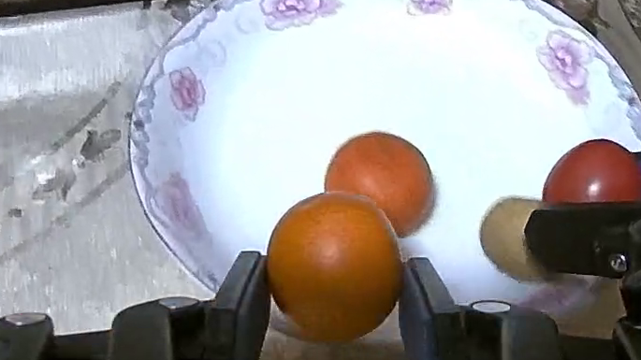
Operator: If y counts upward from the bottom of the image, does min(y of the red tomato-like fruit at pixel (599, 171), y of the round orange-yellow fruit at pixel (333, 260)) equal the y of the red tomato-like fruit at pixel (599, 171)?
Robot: no
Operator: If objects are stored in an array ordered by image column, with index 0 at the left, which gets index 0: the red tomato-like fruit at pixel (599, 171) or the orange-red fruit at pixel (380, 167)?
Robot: the orange-red fruit
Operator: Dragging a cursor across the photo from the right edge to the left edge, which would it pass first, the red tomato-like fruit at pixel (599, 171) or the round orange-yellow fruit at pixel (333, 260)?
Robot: the red tomato-like fruit
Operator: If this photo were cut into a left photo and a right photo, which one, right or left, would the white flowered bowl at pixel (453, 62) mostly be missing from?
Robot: left
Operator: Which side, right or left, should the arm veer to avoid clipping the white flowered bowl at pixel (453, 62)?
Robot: left
